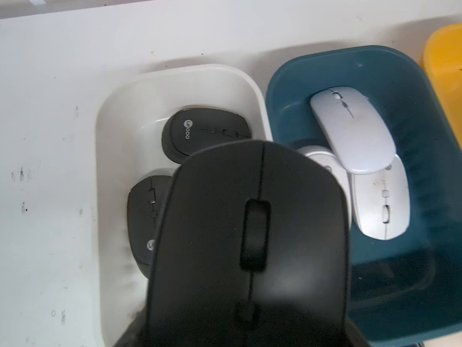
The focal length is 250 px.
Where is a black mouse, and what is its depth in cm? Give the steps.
Pixel: (198, 127)
Endpoints: (161, 144), (240, 115)
Apparent size = √((240 - 161)² + (144 - 115)²) = 84 px
Actual size ≈ 9.1 cm
Depth = focal length × actual size / apparent size = 250 × 9.1 / 84 = 27.1 cm
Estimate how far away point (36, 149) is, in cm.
29.3
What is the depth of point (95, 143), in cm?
22.6
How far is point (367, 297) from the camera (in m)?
0.25
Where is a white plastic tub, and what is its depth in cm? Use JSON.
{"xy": [136, 111], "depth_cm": 27.3}
